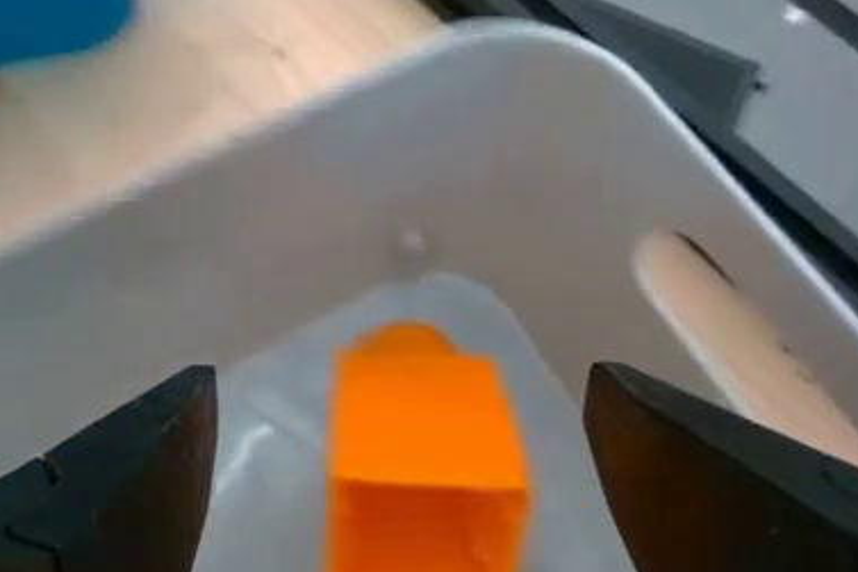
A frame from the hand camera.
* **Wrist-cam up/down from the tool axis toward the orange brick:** down
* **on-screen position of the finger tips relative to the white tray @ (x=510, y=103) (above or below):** below
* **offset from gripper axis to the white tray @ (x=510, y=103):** 2 cm right, 4 cm up
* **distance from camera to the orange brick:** 11 cm
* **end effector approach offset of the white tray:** 3 cm
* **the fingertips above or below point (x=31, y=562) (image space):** above
